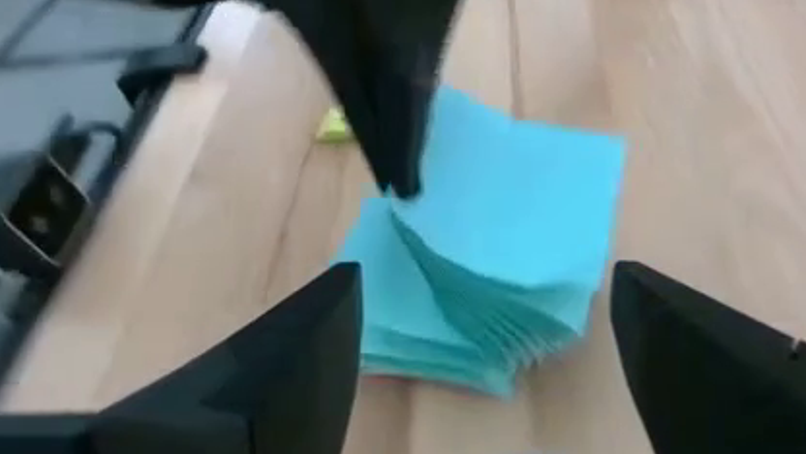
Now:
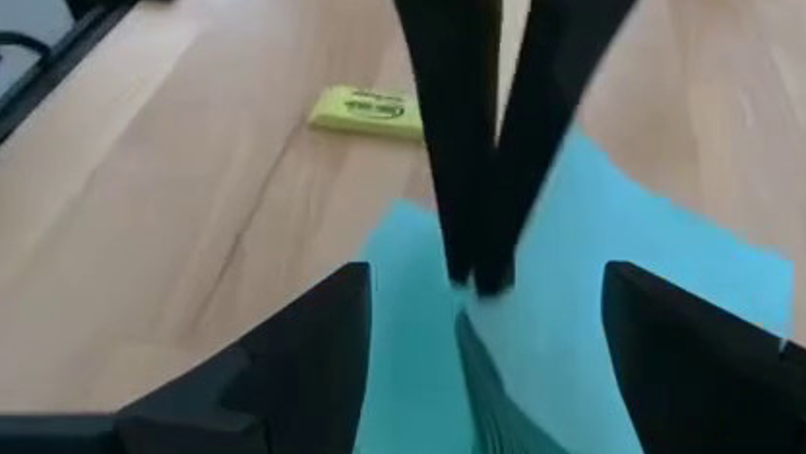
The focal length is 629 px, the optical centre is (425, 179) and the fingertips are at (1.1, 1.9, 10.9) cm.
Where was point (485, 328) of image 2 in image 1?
[408, 218]
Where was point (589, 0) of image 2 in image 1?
[406, 36]
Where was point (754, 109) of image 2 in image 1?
[655, 56]
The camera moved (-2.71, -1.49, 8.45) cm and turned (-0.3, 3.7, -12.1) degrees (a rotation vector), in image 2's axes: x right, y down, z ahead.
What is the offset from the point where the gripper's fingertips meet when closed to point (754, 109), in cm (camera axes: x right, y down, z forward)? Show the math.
Same point in image 1: (655, 56)
Lens distortion: small
Without the rotation = (655, 56) rotated by (0.3, -3.7, 12.1) degrees = (631, 101)
Disparity in x = 631 - 754 = -123 px
Pixels from centre = 631 - 425 = 206 px
Depth = (focal length × move right - pixels from centre × move ahead) / disparity = (629 × (-2.71) - 206 × 8.45) / (-123) = (-1704.59 - 1740.7) / (-123) = -3445.29 / (-123) = 28.0 cm
Right of the camera ≈ 14.8 cm
Down from the camera ≈ -3.1 cm
From the fingertips = (right, down, depth) - fingertips = (14.8, -3.1, 28.0) - (1.1, 1.9, 10.9) = (13.7, -5.0, 17.1) cm
Would the fingertips close on that exact spot? no
